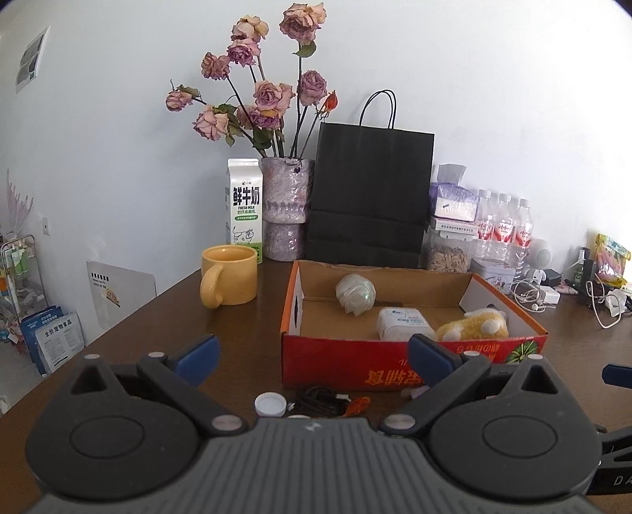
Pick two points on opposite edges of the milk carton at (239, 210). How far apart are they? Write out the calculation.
Physical size ~ 7.6 cm
Edge pixels: (226, 210), (261, 210)
Size in pixels = 261 - 226 = 35 px
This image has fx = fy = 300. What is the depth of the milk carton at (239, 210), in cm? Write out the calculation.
Depth = focal length * physical size / size in pixels = 300 * 7.6 / 35 = 65.1 cm
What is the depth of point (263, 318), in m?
0.431
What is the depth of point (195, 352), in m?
0.109
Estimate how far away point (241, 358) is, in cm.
33.7
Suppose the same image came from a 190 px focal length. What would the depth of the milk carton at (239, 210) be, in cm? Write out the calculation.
Depth = focal length * physical size / size in pixels = 190 * 7.6 / 35 = 41.3 cm
